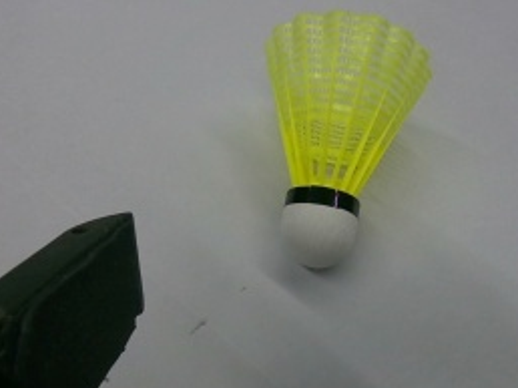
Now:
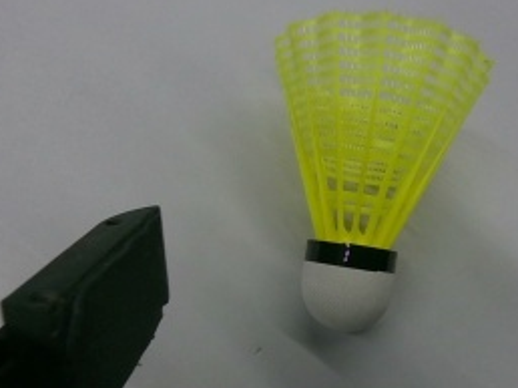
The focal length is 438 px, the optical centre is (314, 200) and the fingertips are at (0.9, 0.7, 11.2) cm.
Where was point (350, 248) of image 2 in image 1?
[319, 189]
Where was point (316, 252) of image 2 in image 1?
[292, 197]
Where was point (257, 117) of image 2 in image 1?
[255, 117]
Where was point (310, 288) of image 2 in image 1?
[286, 225]
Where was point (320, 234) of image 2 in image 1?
[295, 182]
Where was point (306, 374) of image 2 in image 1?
[283, 309]
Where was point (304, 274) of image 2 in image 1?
[282, 217]
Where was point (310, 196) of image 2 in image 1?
[288, 155]
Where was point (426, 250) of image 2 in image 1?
[392, 216]
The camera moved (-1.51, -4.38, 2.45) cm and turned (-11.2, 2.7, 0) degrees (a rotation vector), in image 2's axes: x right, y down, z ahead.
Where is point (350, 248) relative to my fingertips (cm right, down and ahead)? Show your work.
Same point in image 1: (319, 189)
Lens distortion: small
With the camera's turn undone = (319, 189) rotated by (11.2, -2.7, 0) degrees = (298, 102)
Shift in y = 102 - 248 = -146 px
Pixels from centre = 102 - 200 = -98 px
Depth = (focal length · move down - pixels from centre · move ahead) / shift = (438 · (-4.38) - (-98) · 2.45) / (-146) = (-1918.44 - (-240.1)) / (-146) = -1678.34 / (-146) = 11.5 cm
Right of the camera = (x - centre x) · depth / focal length = (350 - 314) · 11.5 / 438 = 0.9 cm
Down from the camera = (y - centre y) · depth / focal length = (248 - 200) · 11.5 / 438 = 1.3 cm
From the fingertips = (right, down, depth) - fingertips = (0.9, 1.3, 11.5) - (0.9, 0.7, 11.2) = (0.0, 0.6, 0.3) cm
Between the fingers? yes
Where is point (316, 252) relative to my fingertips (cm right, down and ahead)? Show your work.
Same point in image 1: (292, 197)
Lens distortion: small
With the camera's turn undone = (292, 197) rotated by (11.2, -2.7, 0) degrees = (271, 110)
Shift in y = 110 - 252 = -142 px
Pixels from centre = 110 - 200 = -90 px
Depth = (focal length · move down - pixels from centre · move ahead) / shift = (438 · (-4.38) - (-90) · 2.45) / (-142) = (-1918.44 - (-220.5)) / (-142) = -1697.94 / (-142) = 12.0 cm
Right of the camera = (x - centre x) · depth / focal length = (316 - 314) · 12.0 / 438 = 0.1 cm
Down from the camera = (y - centre y) · depth / focal length = (252 - 200) · 12.0 / 438 = 1.4 cm
From the fingertips = (right, down, depth) - fingertips = (0.1, 1.4, 12.0) - (0.9, 0.7, 11.2) = (-0.8, 0.7, 0.8) cm
Between the fingers? yes
